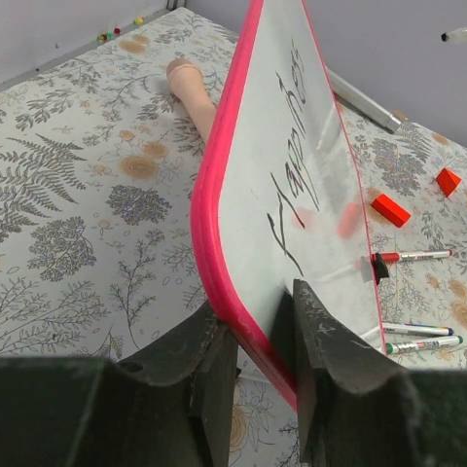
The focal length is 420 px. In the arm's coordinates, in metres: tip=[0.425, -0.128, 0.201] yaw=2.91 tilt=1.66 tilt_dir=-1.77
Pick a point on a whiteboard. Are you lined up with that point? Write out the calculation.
Whiteboard: pixel (277, 211)
Where the gripper would land if lowered straight down: (263, 290)
Gap right in the picture: about 0.001 m
Gap up in the picture: about 0.027 m
Picture right, in the arm's axes = (cos(yaw), sin(yaw)) = (cos(2.91), sin(2.91)) = (-0.973, 0.230)
Picture up, in the arm's axes = (-sin(yaw), cos(yaw)) = (-0.230, -0.973)
Move = gap right * picture right + gap up * picture up = 0.001 * (-0.973, 0.230) + 0.027 * (-0.230, -0.973) = (-0.007, -0.026) m
Target = tip + move = (0.425, -0.128) + (-0.007, -0.026) = (0.418, -0.154) m
Length of the move = sqrt((-0.007)^2 + (-0.026)^2) = 0.027 m
Lined up (within 0.02 m)? 0.027 >= 0.02, so no
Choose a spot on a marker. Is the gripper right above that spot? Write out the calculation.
Marker: pixel (429, 344)
Where the gripper would land if lowered straight down: (263, 290)
Gap right in the picture: about 0.240 m
Gap up in the picture: about 0.135 m, after correcting for the viewing angle (in raw pixels, the point is below the landing spot)
Picture right, in the arm's axes = (cos(yaw), sin(yaw)) = (cos(2.91), sin(2.91)) = (-0.973, 0.230)
Picture up, in the arm's axes = (-sin(yaw), cos(yaw)) = (-0.230, -0.973)
Move = gap right * picture right + gap up * picture up = 0.240 * (-0.973, 0.230) + 0.135 * (-0.230, -0.973) = (-0.265, -0.076) m
Target = tip + move = (0.425, -0.128) + (-0.265, -0.076) = (0.160, -0.204) m
Length of the move = sqrt((-0.265)^2 + (-0.076)^2) = 0.276 m
Lined up (within 0.02 m)? 0.276 >= 0.02, so no
